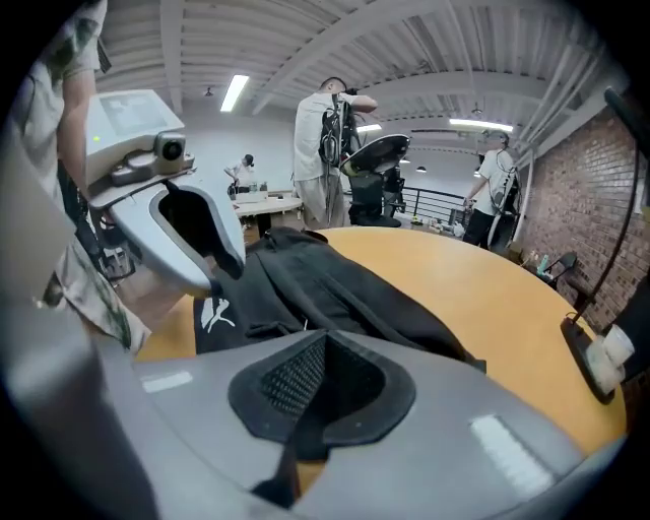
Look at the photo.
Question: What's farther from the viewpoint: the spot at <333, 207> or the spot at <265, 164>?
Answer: Looks like the spot at <265, 164>.

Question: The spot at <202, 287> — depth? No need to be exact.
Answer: I'd say 73 mm.

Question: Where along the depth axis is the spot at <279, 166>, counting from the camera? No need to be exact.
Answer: The depth is 3828 mm.

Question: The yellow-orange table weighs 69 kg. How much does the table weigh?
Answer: 69 kg

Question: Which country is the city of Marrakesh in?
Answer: Morocco

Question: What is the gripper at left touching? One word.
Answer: Clothing

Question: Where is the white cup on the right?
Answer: The white cup is next to the base of the black stand.

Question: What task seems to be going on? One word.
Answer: Folding

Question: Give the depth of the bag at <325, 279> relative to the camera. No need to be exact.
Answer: Depth: 175 mm.

